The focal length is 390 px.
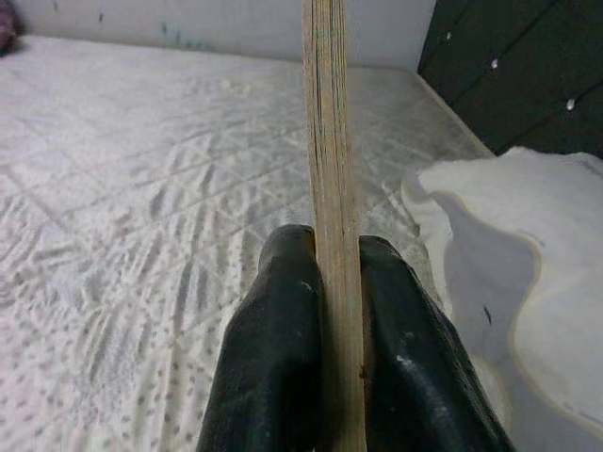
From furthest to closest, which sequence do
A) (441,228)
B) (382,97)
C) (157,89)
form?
(382,97), (157,89), (441,228)

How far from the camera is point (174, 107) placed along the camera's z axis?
0.882 m

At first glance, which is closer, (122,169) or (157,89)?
(122,169)

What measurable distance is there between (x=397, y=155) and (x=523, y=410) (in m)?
0.575

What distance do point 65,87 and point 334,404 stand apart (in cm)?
106.7

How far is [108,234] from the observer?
1.792 ft

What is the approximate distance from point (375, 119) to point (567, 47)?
40.6 cm

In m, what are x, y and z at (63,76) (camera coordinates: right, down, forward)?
(-0.593, -0.367, 0.941)

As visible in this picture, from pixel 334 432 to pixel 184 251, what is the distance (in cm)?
50.2

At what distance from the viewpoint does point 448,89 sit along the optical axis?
1080 mm

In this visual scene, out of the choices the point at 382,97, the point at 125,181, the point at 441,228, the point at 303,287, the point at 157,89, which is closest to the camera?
the point at 303,287

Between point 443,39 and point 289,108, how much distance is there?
535 mm

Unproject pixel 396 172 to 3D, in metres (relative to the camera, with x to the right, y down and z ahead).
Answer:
(0.187, -0.107, 0.777)

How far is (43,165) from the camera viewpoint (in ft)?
2.153

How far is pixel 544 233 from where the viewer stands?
42.3cm

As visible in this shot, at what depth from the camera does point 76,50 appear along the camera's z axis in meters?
1.082

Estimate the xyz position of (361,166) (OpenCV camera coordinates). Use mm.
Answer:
(117, -121, 782)

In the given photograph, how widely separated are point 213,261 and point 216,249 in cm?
2.6

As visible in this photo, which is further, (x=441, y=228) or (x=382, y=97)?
(x=382, y=97)

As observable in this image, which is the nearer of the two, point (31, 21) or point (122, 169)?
point (122, 169)

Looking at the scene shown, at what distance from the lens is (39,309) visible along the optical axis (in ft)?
1.449

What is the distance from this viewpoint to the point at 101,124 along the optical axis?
783 millimetres

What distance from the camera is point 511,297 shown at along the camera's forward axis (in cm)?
40.2
